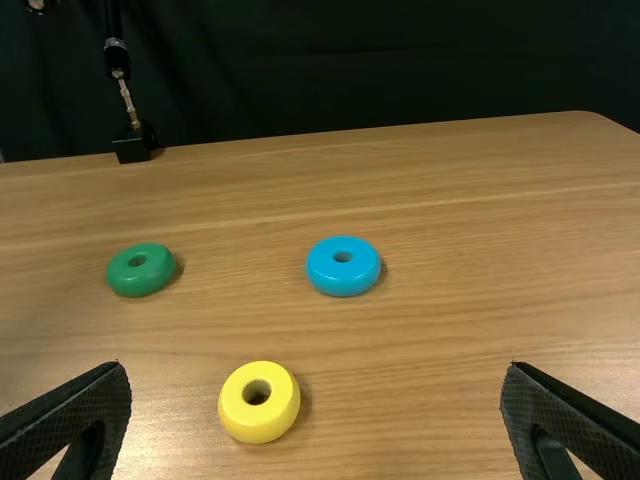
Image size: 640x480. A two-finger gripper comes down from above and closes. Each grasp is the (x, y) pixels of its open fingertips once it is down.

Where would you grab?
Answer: [[294, 273], [392, 271]]

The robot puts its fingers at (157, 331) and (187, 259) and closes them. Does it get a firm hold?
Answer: No

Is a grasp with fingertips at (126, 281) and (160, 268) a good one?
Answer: No

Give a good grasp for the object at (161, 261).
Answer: [[97, 293], [186, 257]]

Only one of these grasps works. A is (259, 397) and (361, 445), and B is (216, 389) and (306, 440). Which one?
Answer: B

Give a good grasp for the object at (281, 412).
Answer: [[204, 430], [315, 389]]

